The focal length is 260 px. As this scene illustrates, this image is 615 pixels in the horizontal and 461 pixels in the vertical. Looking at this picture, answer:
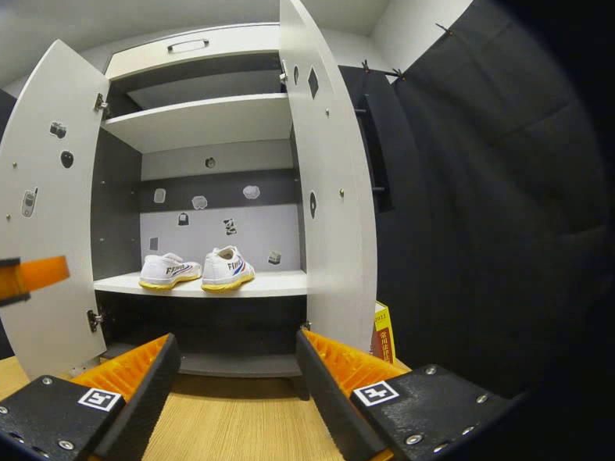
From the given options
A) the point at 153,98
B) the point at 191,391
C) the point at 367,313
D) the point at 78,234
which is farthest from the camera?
the point at 153,98

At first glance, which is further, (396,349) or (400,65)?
(400,65)

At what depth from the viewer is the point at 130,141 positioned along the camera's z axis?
54.3cm

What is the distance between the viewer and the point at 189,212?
0.69 metres

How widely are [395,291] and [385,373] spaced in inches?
35.92

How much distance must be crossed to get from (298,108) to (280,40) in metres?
0.26

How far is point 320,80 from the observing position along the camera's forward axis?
24.0 centimetres

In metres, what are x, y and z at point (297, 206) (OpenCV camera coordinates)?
(-0.029, -0.079, 0.739)

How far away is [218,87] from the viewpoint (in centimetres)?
59.3

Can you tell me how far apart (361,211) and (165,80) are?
26.29 inches

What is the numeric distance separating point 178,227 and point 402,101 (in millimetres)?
1181

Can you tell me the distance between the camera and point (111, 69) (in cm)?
37.5

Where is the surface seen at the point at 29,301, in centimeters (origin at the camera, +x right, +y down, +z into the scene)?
(-41.2, 14.6, 18.4)

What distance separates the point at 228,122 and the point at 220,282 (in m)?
0.46

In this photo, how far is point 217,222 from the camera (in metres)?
0.71

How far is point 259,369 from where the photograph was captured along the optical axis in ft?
1.41

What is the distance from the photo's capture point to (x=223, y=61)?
47.1cm

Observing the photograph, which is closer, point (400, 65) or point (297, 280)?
point (297, 280)

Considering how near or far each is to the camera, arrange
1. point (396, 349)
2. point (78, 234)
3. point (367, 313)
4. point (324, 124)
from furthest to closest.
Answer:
point (396, 349) → point (78, 234) → point (324, 124) → point (367, 313)

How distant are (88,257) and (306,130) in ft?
1.71

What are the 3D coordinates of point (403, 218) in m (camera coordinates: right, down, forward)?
(0.392, -0.048, 0.952)

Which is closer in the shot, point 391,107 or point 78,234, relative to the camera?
point 78,234

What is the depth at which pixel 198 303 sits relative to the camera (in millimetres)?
660
